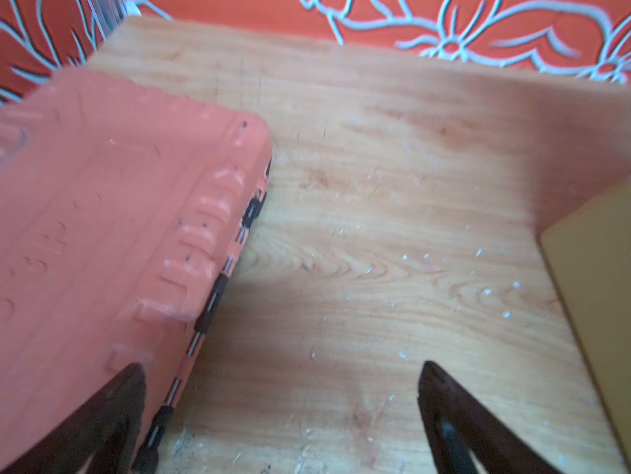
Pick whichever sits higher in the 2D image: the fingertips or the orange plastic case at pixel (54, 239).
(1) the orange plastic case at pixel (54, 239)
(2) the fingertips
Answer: 1
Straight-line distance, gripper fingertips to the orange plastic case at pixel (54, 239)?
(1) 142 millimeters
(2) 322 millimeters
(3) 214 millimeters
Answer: 1
